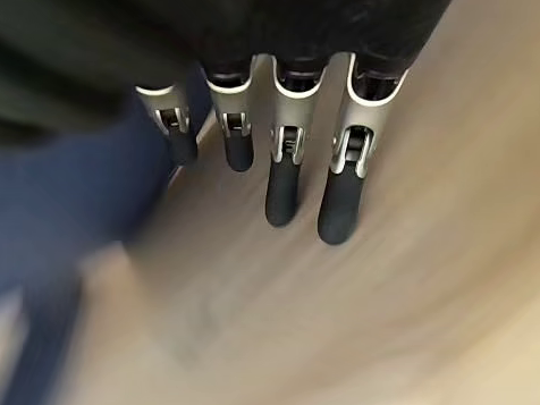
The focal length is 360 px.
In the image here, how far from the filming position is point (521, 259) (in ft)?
0.379

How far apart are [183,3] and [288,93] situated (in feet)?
0.147

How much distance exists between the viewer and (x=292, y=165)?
14.3 cm

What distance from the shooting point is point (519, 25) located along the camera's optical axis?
0.149m

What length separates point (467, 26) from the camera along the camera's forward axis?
0.518ft

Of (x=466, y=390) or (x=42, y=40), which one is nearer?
(x=42, y=40)

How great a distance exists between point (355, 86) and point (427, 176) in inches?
2.12

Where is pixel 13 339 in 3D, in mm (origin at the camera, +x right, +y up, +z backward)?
(-143, -76, -176)

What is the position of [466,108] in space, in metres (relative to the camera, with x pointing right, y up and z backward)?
(0.071, 0.034, -0.144)

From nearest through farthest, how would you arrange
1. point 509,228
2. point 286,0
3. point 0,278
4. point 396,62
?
point 286,0 → point 396,62 → point 509,228 → point 0,278

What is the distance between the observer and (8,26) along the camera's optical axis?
0.248 feet

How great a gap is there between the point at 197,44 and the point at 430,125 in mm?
96

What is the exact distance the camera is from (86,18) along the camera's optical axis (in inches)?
3.10

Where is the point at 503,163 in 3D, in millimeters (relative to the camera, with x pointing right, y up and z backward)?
(76, 12, -130)

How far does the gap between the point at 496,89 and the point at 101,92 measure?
0.442ft

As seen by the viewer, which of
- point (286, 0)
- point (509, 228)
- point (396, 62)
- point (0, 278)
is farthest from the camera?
point (0, 278)

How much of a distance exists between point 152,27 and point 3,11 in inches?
1.23

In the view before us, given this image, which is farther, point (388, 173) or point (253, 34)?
point (388, 173)

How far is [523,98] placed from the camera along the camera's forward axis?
0.449 ft

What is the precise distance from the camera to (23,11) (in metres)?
0.074

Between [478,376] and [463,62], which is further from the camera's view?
[463,62]

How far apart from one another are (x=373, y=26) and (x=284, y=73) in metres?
0.034

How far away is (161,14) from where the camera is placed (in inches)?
3.27
